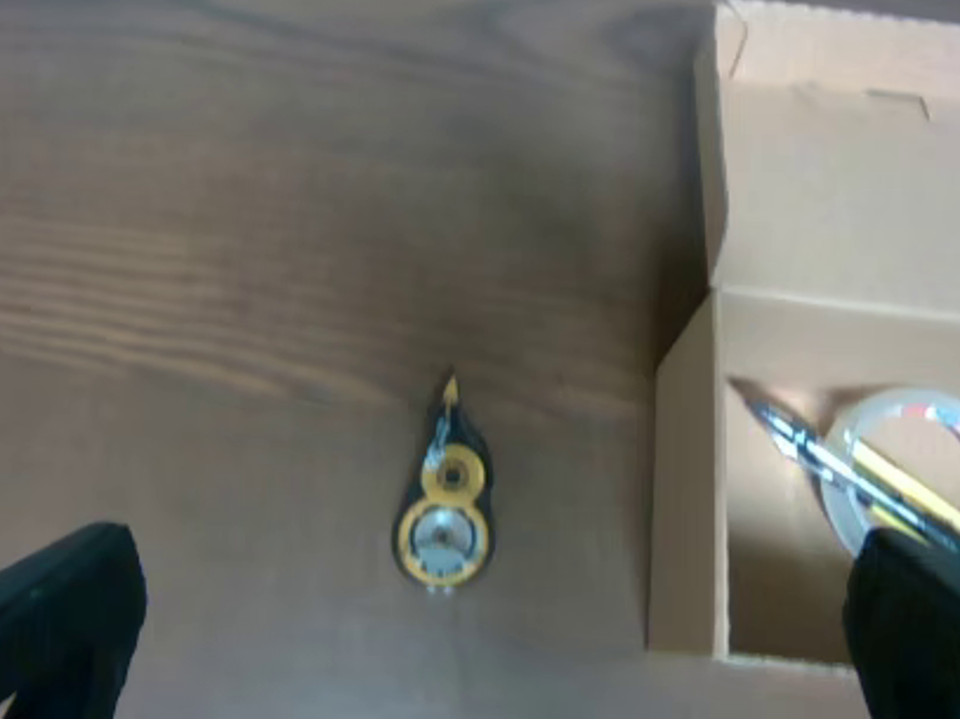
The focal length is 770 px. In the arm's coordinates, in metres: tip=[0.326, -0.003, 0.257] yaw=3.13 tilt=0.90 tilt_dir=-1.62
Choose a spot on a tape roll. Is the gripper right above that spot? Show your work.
Tape roll: pixel (925, 404)
Going straight down, the gripper lands at: (453, 631)
Error right in the image ~ 0.222 m
Error up in the image ~ 0.100 m
Image right, in the arm's axes = (cos(yaw), sin(yaw)) = (cos(3.13), sin(3.13)) = (-1.000, 0.012)
Image up, in the arm's axes = (-sin(yaw), cos(yaw)) = (-0.012, -1.000)
Move = error right * image right + error up * image up = 0.222 * (-1.000, 0.012) + 0.100 * (-0.012, -1.000) = (-0.223, -0.097) m
New position = tip + move = (0.326, -0.003) + (-0.223, -0.097) = (0.103, -0.100) m
Length of the move = sqrt((-0.223)**2 + (-0.097)**2) = 0.243 m
Lined up (within 0.02 m)? 0.243 >= 0.02, so no
